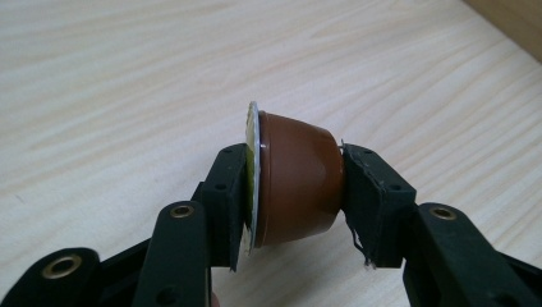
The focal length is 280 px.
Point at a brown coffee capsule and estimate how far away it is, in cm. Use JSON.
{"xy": [297, 186], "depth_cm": 8.6}
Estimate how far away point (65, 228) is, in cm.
12.7
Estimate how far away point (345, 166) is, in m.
0.096
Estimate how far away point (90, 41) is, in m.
0.181
